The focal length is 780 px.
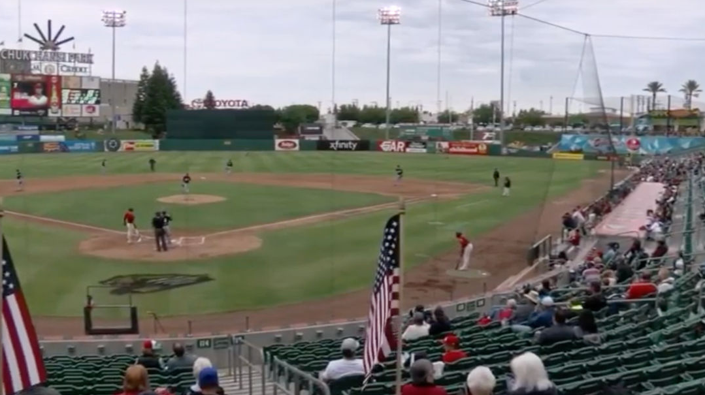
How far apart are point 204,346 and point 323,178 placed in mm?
26005

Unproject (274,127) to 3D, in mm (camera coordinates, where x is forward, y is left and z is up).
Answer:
(29433, 2938, 2622)

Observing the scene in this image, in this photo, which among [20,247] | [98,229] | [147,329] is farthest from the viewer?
[98,229]

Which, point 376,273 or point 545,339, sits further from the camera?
point 545,339

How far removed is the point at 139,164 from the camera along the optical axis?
141 feet

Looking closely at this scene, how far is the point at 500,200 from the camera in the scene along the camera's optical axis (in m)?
35.0

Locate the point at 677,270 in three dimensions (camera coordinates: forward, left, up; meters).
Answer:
(13.94, -5.82, -1.31)

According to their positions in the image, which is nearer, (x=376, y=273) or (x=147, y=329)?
(x=376, y=273)

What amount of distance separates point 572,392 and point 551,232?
22.1 m

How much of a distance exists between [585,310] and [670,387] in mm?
3026

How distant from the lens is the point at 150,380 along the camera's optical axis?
8128 mm

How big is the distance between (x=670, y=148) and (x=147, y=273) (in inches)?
2483

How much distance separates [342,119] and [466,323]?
63.3ft

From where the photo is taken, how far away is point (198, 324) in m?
16.4

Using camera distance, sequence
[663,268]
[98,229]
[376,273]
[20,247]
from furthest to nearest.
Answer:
[98,229] > [20,247] > [663,268] > [376,273]

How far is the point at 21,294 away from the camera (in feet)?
19.6

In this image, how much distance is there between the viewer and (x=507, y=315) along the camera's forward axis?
12.5m

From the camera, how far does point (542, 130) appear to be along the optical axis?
5110 centimetres

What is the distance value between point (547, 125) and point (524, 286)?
115 ft

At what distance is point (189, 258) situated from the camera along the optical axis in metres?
21.5

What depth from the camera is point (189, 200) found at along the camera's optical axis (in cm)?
3045

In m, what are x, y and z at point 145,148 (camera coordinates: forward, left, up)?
(39.84, 10.48, 2.48)

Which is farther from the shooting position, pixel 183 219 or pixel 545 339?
pixel 183 219
